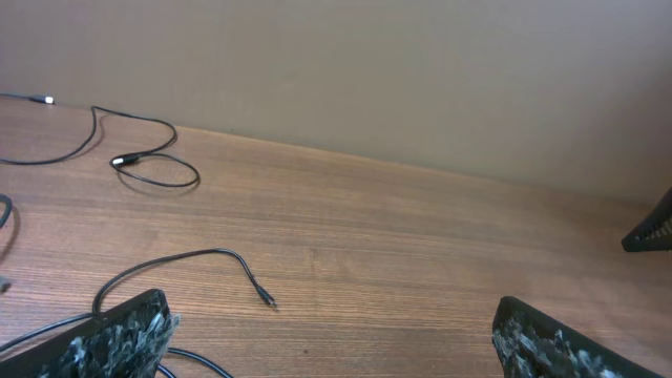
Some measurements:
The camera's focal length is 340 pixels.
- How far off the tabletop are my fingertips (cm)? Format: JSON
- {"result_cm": 17.7}
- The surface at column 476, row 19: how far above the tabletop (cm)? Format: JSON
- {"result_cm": 27.2}
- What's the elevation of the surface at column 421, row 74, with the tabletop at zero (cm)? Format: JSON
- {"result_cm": 16.8}
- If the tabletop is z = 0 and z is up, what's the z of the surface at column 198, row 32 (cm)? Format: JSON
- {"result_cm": 15.2}
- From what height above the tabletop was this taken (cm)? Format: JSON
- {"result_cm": 25.2}
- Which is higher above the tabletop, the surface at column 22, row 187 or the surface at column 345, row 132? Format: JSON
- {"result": "surface at column 345, row 132"}
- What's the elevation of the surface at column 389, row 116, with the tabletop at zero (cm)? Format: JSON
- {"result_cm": 8.4}
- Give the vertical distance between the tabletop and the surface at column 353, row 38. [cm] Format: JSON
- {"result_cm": 19.8}
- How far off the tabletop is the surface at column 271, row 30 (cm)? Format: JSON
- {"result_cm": 18.0}
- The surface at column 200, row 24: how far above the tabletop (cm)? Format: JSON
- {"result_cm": 16.4}
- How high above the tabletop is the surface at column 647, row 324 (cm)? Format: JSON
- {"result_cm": 0.0}
